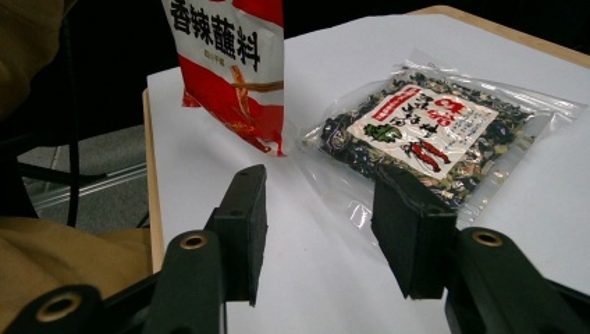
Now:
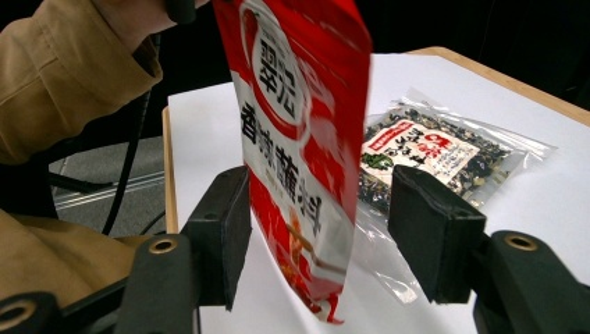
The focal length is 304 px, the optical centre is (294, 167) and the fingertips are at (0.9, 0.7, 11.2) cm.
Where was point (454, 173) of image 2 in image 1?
[471, 141]
